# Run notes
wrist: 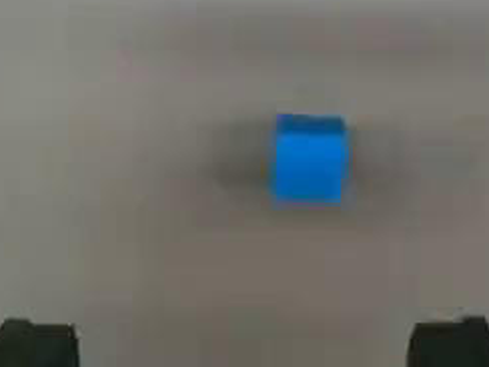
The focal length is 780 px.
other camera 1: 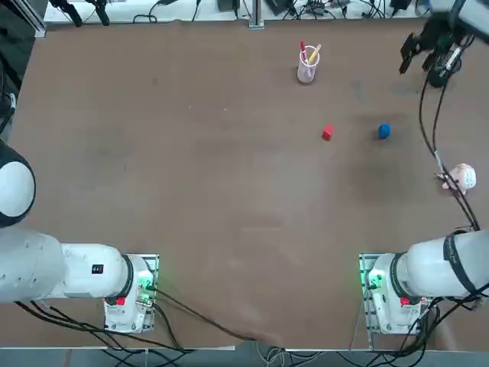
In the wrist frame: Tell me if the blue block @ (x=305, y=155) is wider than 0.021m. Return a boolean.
true
